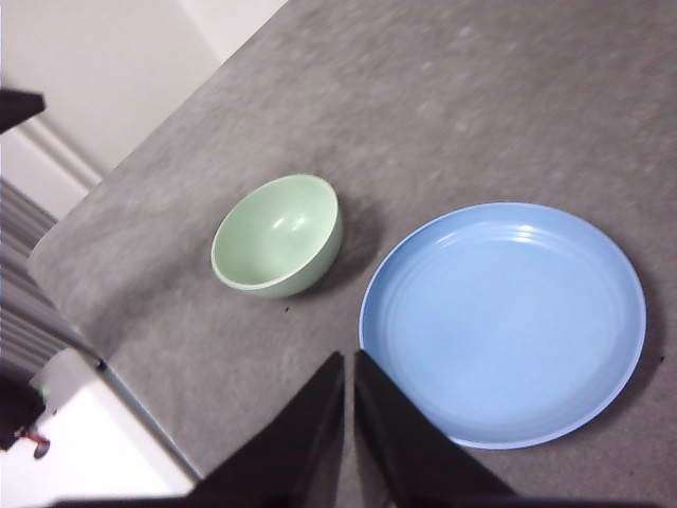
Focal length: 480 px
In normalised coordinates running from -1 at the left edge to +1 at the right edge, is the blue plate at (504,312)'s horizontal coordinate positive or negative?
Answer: positive
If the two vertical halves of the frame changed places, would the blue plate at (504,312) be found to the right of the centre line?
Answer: no
